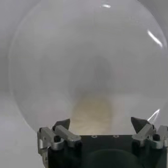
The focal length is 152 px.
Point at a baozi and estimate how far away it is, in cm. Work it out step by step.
Position in the image: (93, 112)
Opposite edges: (71, 115), (112, 115)
Apparent size = 112 − 71 = 41 px
Real size ≈ 8.7 cm
Distance from the camera = focal length × real size / apparent size = 152 × 8.7 / 41 = 32.3 cm
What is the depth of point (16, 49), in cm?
26.4
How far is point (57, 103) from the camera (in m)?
0.301
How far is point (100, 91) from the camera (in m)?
0.321
